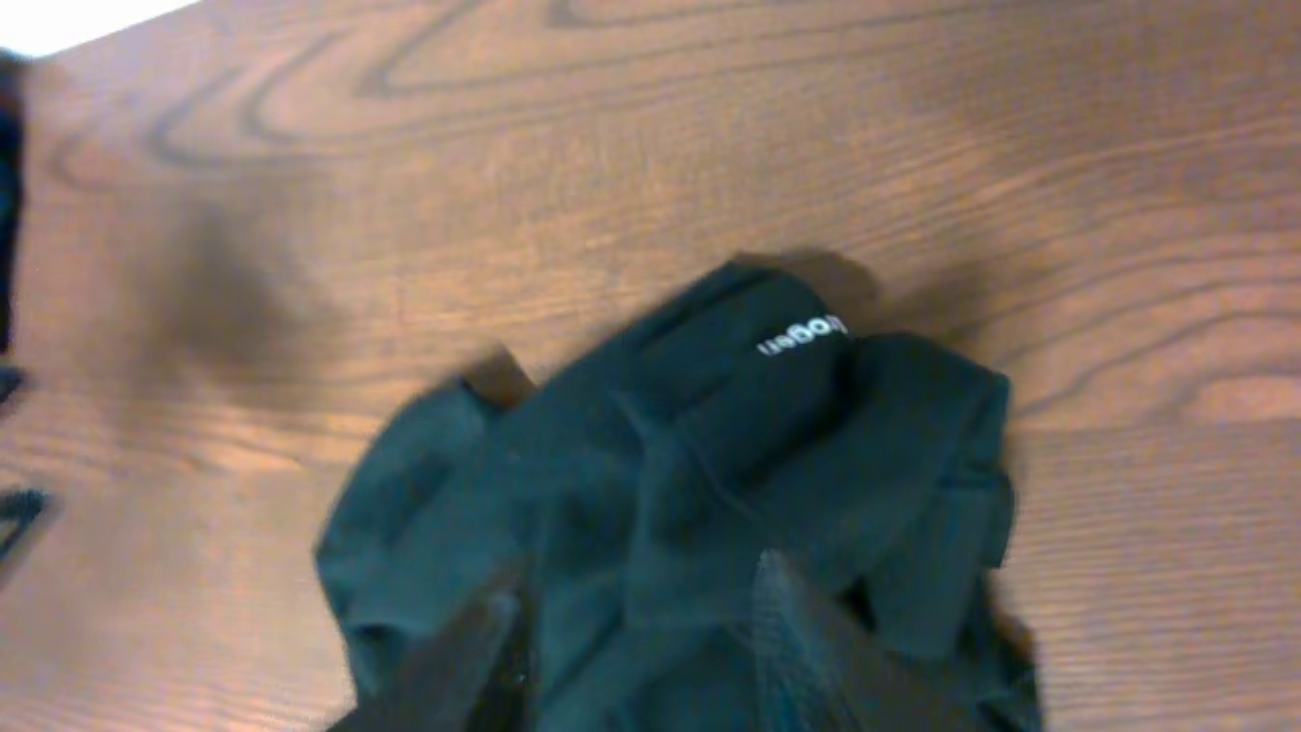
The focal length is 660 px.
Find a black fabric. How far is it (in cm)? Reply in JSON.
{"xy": [747, 434], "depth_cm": 27.7}
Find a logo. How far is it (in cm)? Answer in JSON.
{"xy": [801, 334], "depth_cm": 28.4}
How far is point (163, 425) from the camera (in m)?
0.466
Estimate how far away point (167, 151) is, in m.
0.483
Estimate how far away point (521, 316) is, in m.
0.378
